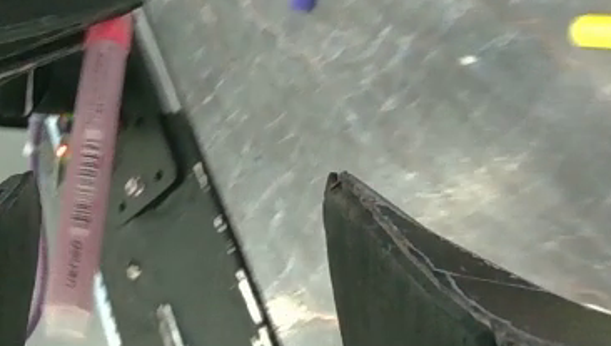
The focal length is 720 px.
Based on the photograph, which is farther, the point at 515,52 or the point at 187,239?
the point at 187,239

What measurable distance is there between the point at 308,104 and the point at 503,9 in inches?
4.28

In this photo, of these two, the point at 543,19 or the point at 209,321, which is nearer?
the point at 543,19

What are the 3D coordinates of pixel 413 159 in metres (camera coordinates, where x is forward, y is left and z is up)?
(0.345, -0.048, 0.007)

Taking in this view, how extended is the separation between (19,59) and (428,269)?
130mm

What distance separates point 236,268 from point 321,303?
5.8 cm

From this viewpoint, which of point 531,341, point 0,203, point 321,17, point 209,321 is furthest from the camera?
point 209,321

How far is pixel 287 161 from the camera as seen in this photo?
38.9 cm

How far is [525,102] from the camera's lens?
0.32 m

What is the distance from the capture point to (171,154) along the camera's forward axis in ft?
1.42

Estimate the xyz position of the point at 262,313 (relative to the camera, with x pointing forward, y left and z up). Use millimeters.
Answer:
(398, 24, -75)

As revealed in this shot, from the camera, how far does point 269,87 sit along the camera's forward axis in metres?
0.40

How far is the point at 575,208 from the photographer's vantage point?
30.3 centimetres

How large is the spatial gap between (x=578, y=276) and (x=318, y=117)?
0.461ft

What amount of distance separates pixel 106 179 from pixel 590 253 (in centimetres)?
20.1

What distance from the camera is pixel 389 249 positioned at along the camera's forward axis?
106mm

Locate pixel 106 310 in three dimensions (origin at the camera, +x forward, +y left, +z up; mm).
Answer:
(473, 133, -91)

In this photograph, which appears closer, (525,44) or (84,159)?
(84,159)

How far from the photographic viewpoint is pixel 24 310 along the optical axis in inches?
5.01

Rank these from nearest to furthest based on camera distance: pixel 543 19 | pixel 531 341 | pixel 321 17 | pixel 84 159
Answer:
pixel 531 341
pixel 84 159
pixel 543 19
pixel 321 17

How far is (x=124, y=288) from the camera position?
46.2 centimetres

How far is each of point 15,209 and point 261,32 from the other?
0.30 meters

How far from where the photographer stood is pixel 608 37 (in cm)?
28.9
